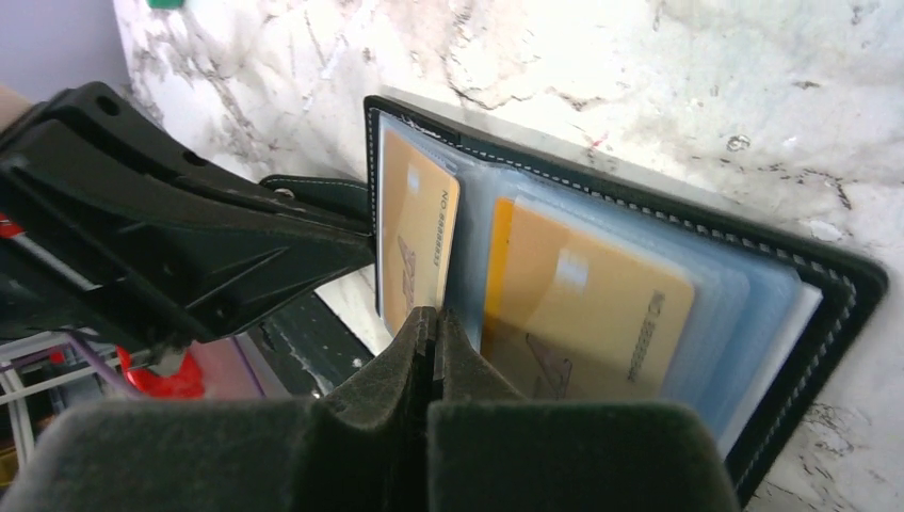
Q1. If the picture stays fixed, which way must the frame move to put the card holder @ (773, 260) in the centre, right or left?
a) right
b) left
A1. a

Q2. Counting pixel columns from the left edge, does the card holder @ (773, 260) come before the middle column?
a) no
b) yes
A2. a

